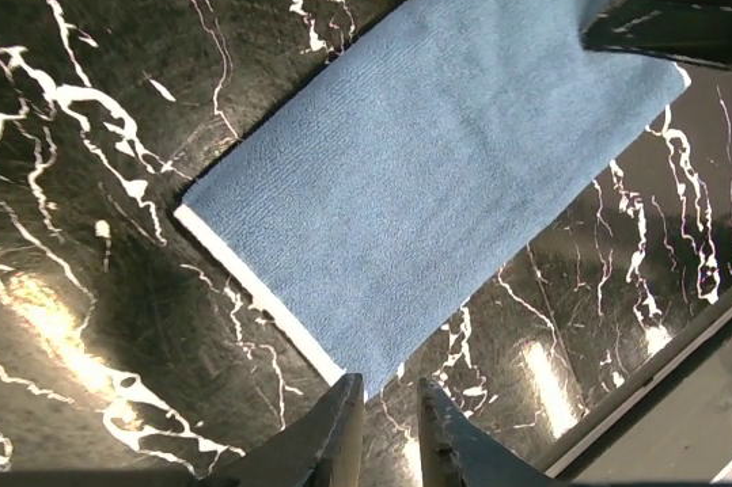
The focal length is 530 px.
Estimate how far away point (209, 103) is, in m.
0.214
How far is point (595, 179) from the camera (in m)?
0.315
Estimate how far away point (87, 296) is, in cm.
21.2
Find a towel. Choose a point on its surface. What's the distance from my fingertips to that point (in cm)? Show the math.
Where the fingertips would meet: pixel (389, 389), depth ≈ 14.9 cm
Towel: pixel (443, 140), depth ≈ 25.1 cm
Forward = object depth - fingertip depth = 25.1 - 14.9 = 10.2 cm
Right of the fingertips ≈ 2.4 cm
Down from the fingertips ≈ -10.5 cm
Straight-line distance = √(forward² + right² + down²) = √(10.2² + 2.4² + (-10.5)²) = 14.8 cm
